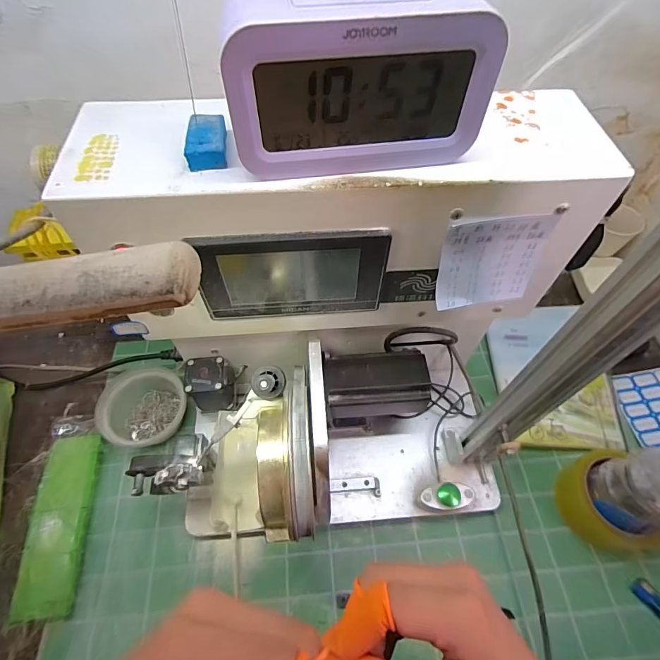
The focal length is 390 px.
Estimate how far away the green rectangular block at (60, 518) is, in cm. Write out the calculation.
Edges: (80, 435), (38, 621)
Real span ≈ 20.8 cm
Apparent span = √((80 − 38)² + (621 − 435)²) = 191 px
Distance from the camera = focal length × real span ÷ apparent span = 390 × 20.8 ÷ 191 = 42.5 cm
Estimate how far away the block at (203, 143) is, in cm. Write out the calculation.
Edges: (204, 114), (204, 171)
Real span ≈ 3.4 cm
Apparent span = 171 − 114 = 57 px
Distance from the camera = focal length × real span ÷ apparent span = 390 × 3.4 ÷ 57 = 23.3 cm
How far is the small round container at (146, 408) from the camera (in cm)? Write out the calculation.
Edges: (94, 408), (186, 408)
Real span ≈ 11.3 cm
Apparent span = 186 − 94 = 92 px
Distance from the camera = focal length × real span ÷ apparent span = 390 × 11.3 ÷ 92 = 47.9 cm
